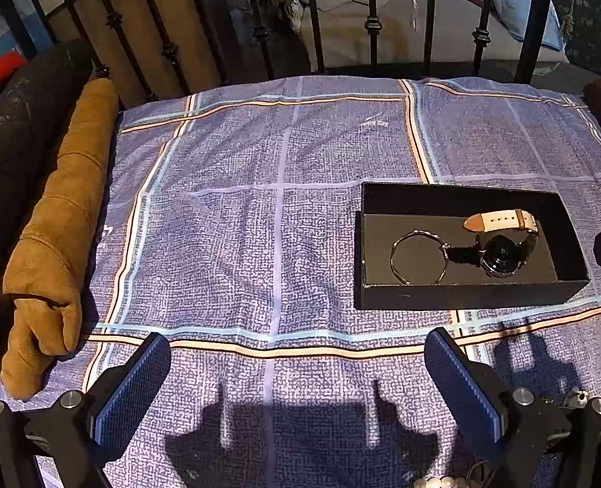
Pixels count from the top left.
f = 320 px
What is the distance between the camera and pixel 31,231? 21.2 cm
how far between pixel 198,403 and the black iron railing located at 372,25 63.7 cm
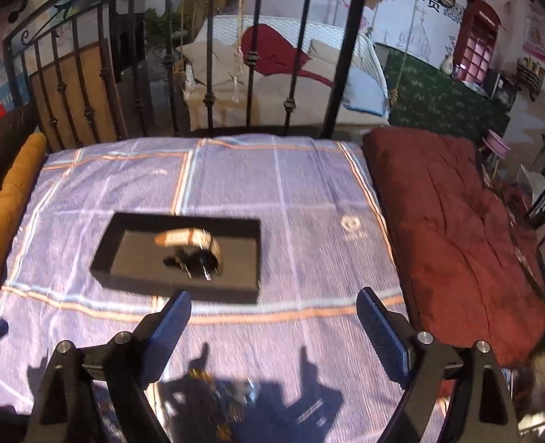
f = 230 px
What is the distance between the camera and pixel 210,122? 61.7 cm
how far between the bedspread located at 292,178 and the dark red quilt located at 454,227 26.9 cm
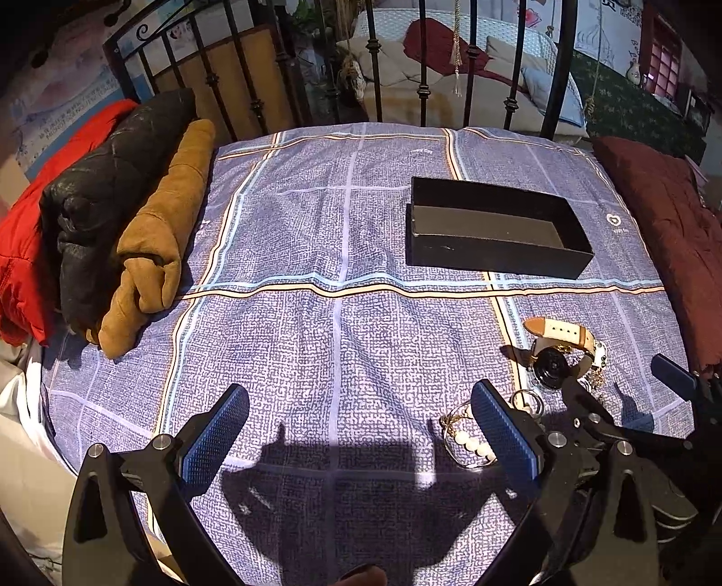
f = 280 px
What is the distance between the camera and the black iron headboard located at 424,90? 50.0 cm
how far between pixel 512,130 and pixel 421,336 115.2 cm
